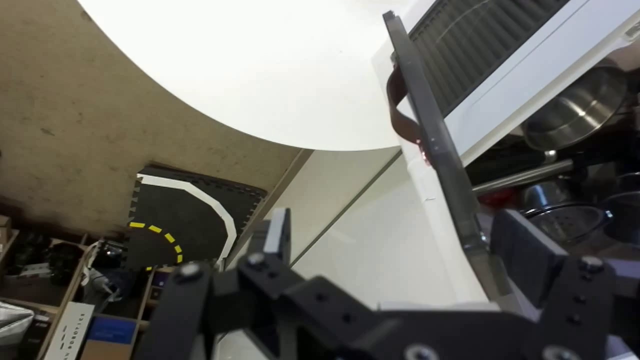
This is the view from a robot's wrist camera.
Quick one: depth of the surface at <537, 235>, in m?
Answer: 0.133 m.
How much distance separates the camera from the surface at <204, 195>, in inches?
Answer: 69.4 in.
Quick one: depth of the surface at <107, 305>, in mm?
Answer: 1883 mm.
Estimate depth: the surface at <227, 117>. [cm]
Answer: 69.2 cm.
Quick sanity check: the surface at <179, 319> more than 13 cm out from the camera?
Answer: No.
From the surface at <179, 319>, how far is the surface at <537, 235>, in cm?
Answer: 12.2 cm.
